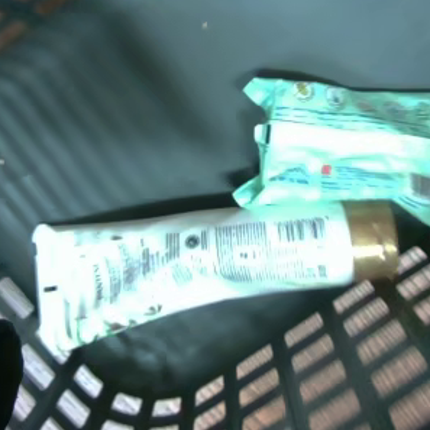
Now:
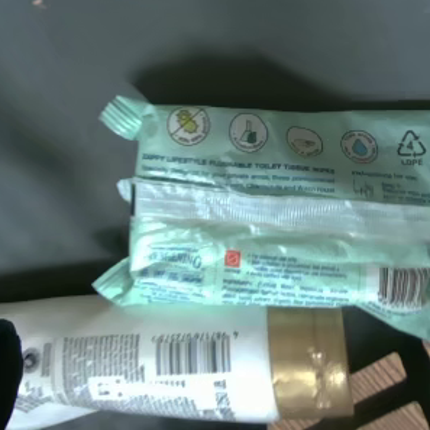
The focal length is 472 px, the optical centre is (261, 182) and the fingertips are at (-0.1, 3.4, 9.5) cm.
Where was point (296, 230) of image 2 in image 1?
[363, 151]
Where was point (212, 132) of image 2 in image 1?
[316, 95]
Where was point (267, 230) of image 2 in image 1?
[346, 152]
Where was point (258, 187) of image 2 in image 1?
[342, 126]
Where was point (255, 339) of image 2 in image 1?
[339, 218]
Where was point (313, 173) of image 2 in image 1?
[372, 118]
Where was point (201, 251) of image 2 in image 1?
[308, 165]
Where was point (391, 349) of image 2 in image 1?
[415, 243]
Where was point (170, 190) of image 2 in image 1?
[291, 127]
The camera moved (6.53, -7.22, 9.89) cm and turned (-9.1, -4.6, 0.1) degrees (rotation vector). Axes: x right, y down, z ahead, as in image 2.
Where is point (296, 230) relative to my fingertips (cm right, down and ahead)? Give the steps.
Same point in image 1: (363, 151)
Lens distortion: small
With the camera's turn undone = (363, 151) rotated by (9.1, 4.6, -0.1) degrees = (406, 73)
Parallax in y = 73 - 230 = -157 px
Pixels from centre = 73 - 182 = -109 px
Depth = (focal length * move down - pixels from centre * move ahead) / parallax = (472 * (-7.22) - (-109) * 9.89) / (-157) = (-3407.84 - (-1078.01)) / (-157) = -2329.83 / (-157) = 14.8 cm
Right of the camera = (x - centre x) * depth / focal length = (296 - 261) * 14.8 / 472 = 1.1 cm
Down from the camera = (y - centre y) * depth / focal length = (230 - 182) * 14.8 / 472 = 1.5 cm
Offset = (right, down, depth) - fingertips = (1.1, 1.5, 14.8) - (-0.1, 3.4, 9.5) = (1.2, -1.9, 5.3) cm
Would the fingertips close on that exact spot? no
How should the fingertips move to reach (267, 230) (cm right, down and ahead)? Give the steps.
Same point in image 1: (346, 152)
Lens distortion: small
With the camera's turn undone = (346, 152) rotated by (9.1, 4.6, -0.1) degrees = (388, 74)
Parallax in y = 74 - 230 = -156 px
Pixels from centre = 74 - 182 = -108 px
Depth = (focal length * move down - pixels from centre * move ahead) / parallax = (472 * (-7.22) - (-108) * 9.89) / (-156) = (-3407.84 - (-1068.12)) / (-156) = -2339.72 / (-156) = 15.0 cm
Right of the camera = (x - centre x) * depth / focal length = (267 - 261) * 15.0 / 472 = 0.2 cm
Down from the camera = (y - centre y) * depth / focal length = (230 - 182) * 15.0 / 472 = 1.5 cm
Offset = (right, down, depth) - fingertips = (0.2, 1.5, 15.0) - (-0.1, 3.4, 9.5) = (0.3, -1.9, 5.5) cm
Would the fingertips close on that exact spot? no
